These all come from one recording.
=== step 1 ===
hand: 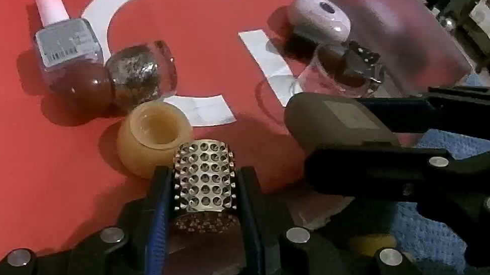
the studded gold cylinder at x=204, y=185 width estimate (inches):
0.9
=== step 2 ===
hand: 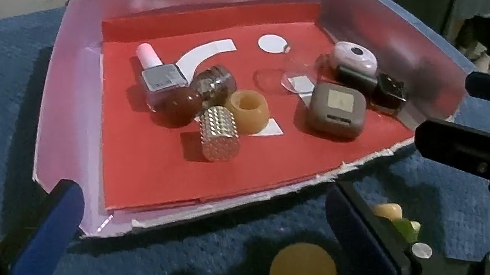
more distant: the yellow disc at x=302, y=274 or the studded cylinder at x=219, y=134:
studded cylinder
